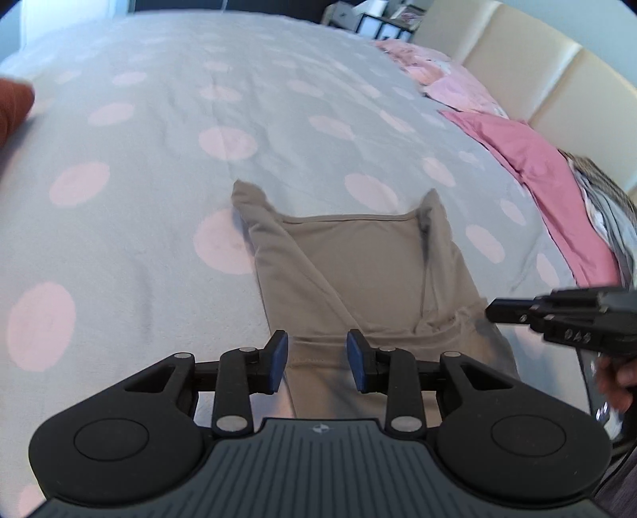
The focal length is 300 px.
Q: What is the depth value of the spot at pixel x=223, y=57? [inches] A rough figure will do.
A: The spot at pixel x=223, y=57 lies at roughly 19 inches from the camera.
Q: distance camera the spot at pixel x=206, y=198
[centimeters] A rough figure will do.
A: The spot at pixel x=206, y=198 sits 25 centimeters from the camera.
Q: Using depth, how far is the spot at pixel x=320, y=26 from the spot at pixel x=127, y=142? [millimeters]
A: The Euclidean distance from the spot at pixel x=320, y=26 to the spot at pixel x=127, y=142 measures 1195 millimeters.
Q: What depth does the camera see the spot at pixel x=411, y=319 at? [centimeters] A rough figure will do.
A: The camera sees the spot at pixel x=411, y=319 at a depth of 25 centimeters.
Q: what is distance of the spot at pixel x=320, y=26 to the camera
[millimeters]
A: From the viewpoint of this photo, the spot at pixel x=320, y=26 is 993 millimeters away.
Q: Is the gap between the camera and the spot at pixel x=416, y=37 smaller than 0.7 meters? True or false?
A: false
